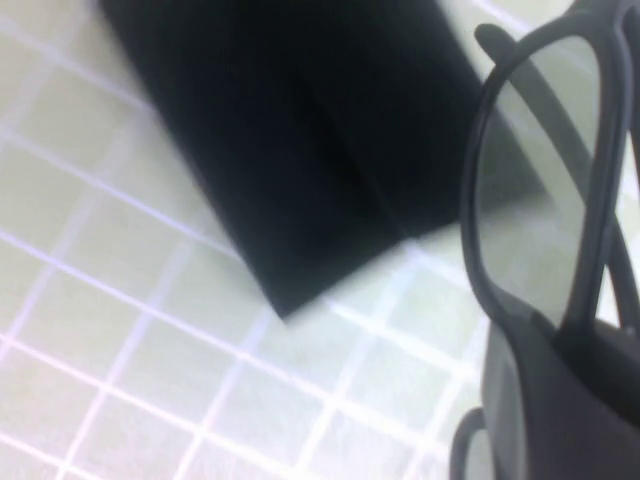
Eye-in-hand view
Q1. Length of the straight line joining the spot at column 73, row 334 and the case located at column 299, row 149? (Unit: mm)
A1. Estimated: 133 millimetres.

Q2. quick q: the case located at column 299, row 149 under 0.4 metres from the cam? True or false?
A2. True.

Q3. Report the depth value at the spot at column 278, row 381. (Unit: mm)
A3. Roughly 284 millimetres.

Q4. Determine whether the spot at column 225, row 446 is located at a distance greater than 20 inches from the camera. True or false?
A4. False.

